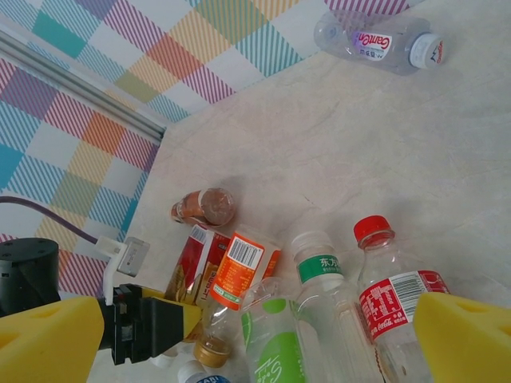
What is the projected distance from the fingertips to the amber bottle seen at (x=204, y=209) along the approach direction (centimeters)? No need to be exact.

31

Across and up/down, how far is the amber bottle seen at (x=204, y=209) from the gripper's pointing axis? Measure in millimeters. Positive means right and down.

(-68, 138)

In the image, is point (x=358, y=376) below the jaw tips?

yes

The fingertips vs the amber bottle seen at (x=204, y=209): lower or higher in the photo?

lower

